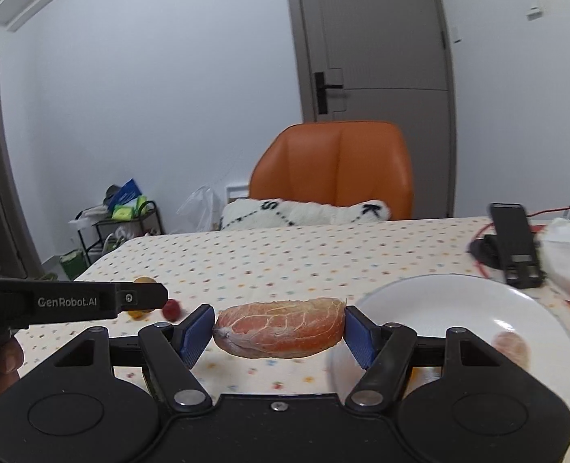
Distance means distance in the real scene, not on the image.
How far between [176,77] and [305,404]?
1912 mm

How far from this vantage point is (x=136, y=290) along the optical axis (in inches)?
6.39

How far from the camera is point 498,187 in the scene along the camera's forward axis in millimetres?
1096

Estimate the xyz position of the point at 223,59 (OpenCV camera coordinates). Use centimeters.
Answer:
(-34.8, -98.5, 150.9)

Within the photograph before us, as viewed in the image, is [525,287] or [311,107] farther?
[311,107]

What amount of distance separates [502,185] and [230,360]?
4.330 ft

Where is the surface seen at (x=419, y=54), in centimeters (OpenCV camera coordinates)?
(74.6, -98.6, 135.1)

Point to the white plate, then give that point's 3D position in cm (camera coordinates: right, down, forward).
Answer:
(453,307), at (16.0, 7.1, 25.0)

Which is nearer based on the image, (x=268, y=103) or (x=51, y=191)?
(x=268, y=103)

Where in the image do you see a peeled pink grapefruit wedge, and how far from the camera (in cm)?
(279, 327), 12.1 cm

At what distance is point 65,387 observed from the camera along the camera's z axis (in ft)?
0.158

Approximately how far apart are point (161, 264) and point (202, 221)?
121.8 centimetres

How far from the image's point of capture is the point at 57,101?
5.512ft

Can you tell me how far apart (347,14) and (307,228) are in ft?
4.784

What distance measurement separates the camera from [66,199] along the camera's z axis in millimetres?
1996

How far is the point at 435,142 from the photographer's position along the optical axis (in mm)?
1534

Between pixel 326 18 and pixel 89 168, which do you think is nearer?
pixel 326 18

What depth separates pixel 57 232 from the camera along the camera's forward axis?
84.35 inches

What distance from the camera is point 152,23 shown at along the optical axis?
143.7 centimetres
